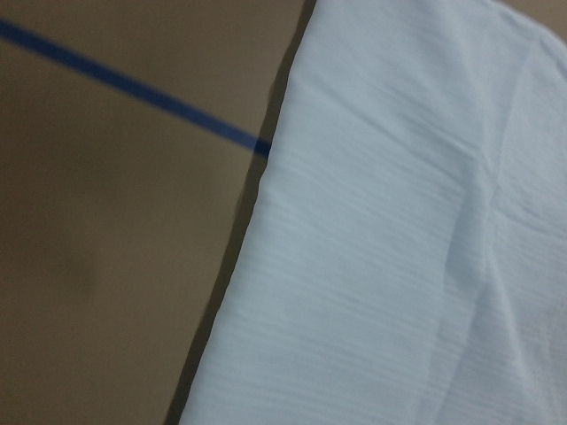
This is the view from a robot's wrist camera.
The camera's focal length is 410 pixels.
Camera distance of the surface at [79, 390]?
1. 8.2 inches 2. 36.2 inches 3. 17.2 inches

1

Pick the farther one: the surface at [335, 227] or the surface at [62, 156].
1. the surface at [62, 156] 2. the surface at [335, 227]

2

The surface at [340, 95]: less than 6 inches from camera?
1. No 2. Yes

1

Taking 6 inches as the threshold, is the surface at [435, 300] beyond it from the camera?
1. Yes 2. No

1

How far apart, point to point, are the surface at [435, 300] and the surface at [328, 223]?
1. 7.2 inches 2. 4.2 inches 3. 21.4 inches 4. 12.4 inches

2

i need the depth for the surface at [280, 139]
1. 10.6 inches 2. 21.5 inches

1

